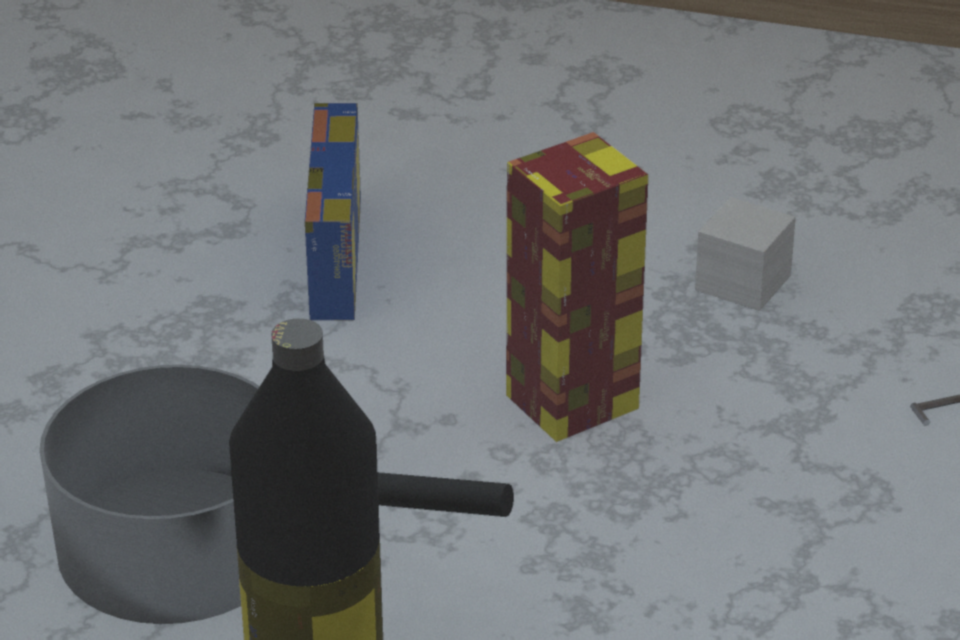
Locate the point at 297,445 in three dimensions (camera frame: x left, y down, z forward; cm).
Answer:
(10.6, 7.3, 151.7)

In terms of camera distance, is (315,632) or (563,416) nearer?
(315,632)

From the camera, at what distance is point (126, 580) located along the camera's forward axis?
68.81 inches

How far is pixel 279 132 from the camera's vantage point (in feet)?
7.491

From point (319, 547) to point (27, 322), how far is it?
583mm

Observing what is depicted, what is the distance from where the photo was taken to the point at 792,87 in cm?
234.3

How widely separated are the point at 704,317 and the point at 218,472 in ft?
1.367

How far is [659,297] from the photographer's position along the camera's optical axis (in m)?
2.078

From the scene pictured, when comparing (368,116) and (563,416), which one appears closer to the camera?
(563,416)

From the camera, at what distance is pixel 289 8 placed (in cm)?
246.5

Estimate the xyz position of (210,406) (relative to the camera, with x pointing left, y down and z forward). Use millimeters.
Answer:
(192, 62, 1861)

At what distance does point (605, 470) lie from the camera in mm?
1900

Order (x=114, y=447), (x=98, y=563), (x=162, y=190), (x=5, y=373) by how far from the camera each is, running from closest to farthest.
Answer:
(x=98, y=563) < (x=114, y=447) < (x=5, y=373) < (x=162, y=190)

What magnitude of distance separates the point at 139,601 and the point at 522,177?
39.8cm

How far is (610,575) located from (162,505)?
12.81 inches

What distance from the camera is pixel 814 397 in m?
1.971

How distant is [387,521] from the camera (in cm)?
185.5

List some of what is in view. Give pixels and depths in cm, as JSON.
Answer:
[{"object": "bottle", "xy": [306, 501], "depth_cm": 152.7}, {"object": "box", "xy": [575, 284], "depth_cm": 185.2}]
